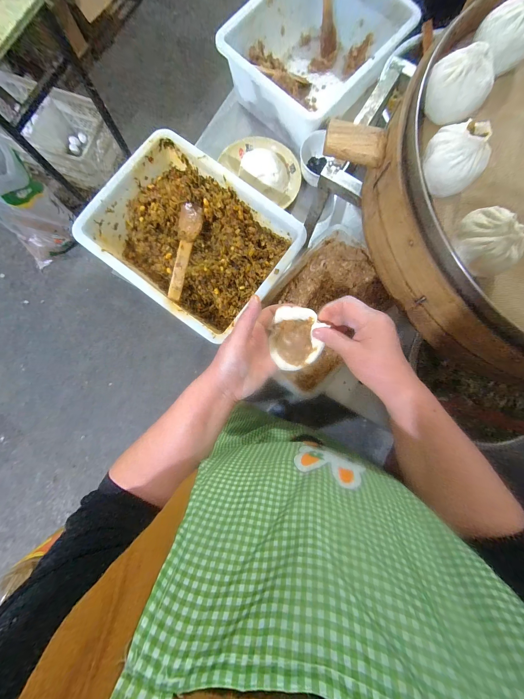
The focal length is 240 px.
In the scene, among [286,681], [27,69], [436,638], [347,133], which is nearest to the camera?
[286,681]

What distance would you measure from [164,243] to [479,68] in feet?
1.583

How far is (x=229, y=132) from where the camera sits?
2.002 ft

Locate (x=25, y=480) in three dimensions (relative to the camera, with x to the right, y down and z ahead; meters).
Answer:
(-1.240, 0.687, 1.262)

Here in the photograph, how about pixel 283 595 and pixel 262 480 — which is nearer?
pixel 283 595

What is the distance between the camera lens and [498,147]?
297 mm

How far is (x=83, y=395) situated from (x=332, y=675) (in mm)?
1546

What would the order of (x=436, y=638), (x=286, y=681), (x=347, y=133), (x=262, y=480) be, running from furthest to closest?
1. (x=347, y=133)
2. (x=262, y=480)
3. (x=436, y=638)
4. (x=286, y=681)

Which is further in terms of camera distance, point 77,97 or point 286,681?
point 77,97

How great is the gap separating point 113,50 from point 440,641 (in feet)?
8.479

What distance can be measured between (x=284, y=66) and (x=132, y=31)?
5.659 ft

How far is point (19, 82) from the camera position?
3.998 ft

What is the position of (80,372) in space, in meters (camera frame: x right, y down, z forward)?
(-0.988, 0.123, 1.304)

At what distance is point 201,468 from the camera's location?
28.0cm

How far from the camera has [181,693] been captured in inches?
4.75

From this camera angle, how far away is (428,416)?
0.823ft

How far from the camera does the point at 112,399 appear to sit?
1.317 meters

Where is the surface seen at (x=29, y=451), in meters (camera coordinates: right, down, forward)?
(-1.230, 0.540, 1.269)

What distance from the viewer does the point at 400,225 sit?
0.915 feet

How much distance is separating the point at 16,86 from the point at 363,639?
2240mm

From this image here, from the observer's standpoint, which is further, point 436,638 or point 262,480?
point 262,480

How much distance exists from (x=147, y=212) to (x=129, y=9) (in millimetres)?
2090

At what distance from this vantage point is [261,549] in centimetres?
18.1
